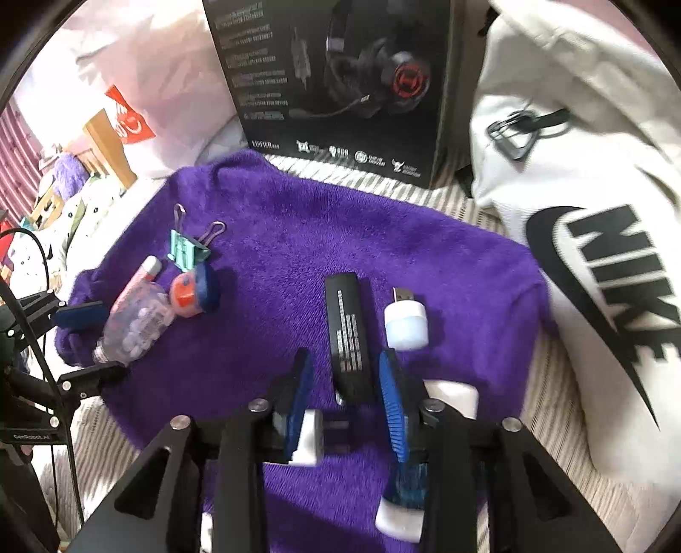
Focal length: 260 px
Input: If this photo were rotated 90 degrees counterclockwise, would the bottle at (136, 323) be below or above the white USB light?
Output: below
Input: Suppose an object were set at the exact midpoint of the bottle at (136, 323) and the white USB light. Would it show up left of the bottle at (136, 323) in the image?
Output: no
